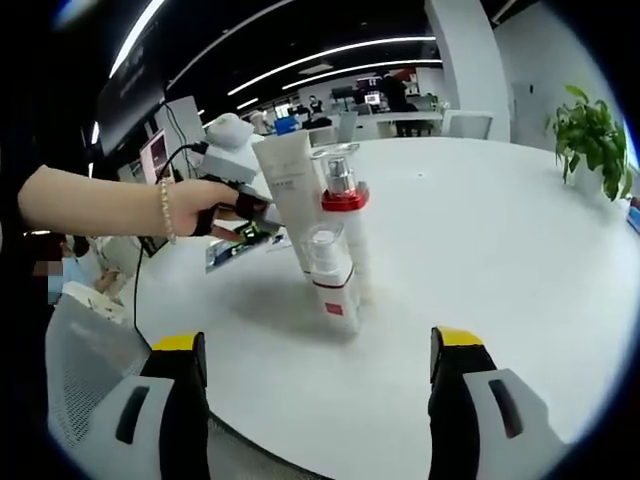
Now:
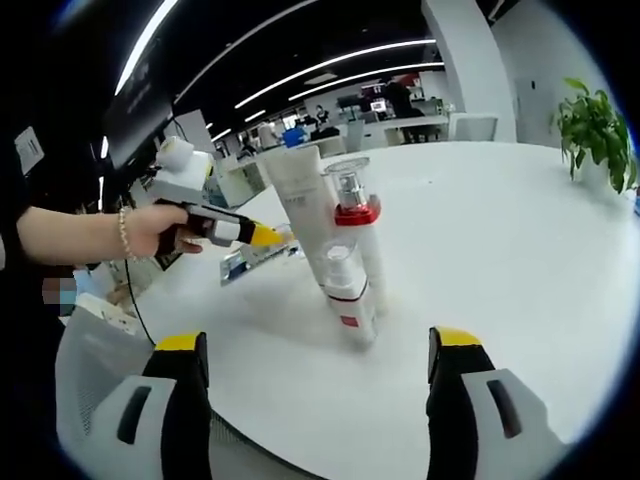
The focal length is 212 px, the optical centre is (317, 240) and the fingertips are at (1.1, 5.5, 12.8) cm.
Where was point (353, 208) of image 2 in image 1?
[341, 194]
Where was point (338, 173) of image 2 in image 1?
[327, 157]
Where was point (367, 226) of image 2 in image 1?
[354, 212]
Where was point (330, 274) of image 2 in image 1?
[315, 259]
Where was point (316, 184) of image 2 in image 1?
[304, 168]
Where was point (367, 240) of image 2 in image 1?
[354, 226]
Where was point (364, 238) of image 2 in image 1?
[351, 224]
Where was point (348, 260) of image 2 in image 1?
[334, 245]
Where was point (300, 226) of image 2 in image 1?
[287, 210]
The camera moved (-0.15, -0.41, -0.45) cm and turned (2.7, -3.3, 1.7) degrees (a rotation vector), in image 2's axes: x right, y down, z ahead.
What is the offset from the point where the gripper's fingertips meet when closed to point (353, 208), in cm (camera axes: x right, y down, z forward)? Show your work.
Match in image 1: (341, 194)
Lens distortion: small
With the camera's turn undone = (341, 194) rotated by (-2.7, 3.3, -1.7) degrees = (352, 203)
Parallax in y = 203 - 208 = -5 px, too small to triangulate
Estimated depth ≈ 17.3 cm
Right of the camera = (x - centre x) × depth / focal length = (353 - 317) × 17.3 / 212 = 2.9 cm
Down from the camera = (y - centre y) × depth / focal length = (208 - 240) × 17.3 / 212 = -2.6 cm
From the fingertips = (right, down, depth) - fingertips = (2.9, -2.6, 17.3) - (1.1, 5.5, 12.8) = (1.8, -8.1, 4.5) cm
Between the fingers? no
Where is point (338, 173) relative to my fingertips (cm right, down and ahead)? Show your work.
Match in image 1: (327, 157)
Lens distortion: small
With the camera's turn undone = (327, 157) rotated by (-2.7, 3.3, -1.7) degrees = (337, 168)
Parallax in y = 168 - 173 = -5 px, too small to triangulate
Estimated depth ≈ 16.4 cm
Right of the camera ≈ 1.7 cm
Down from the camera ≈ -5.4 cm
From the fingertips = (right, down, depth) - fingertips = (1.7, -5.4, 16.4) - (1.1, 5.5, 12.8) = (0.6, -10.9, 3.6) cm
Between the fingers? no
